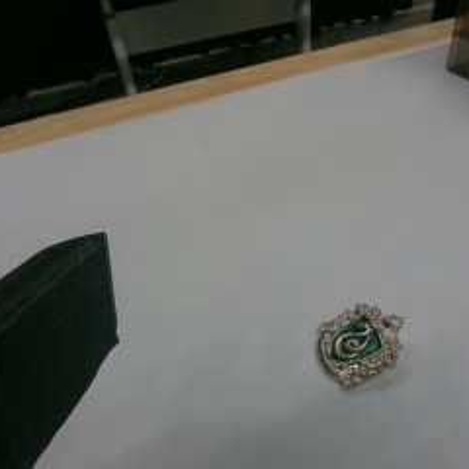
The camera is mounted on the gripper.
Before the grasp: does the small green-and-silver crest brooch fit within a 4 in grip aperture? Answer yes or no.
Yes.
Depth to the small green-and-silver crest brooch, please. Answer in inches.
7.5 in.
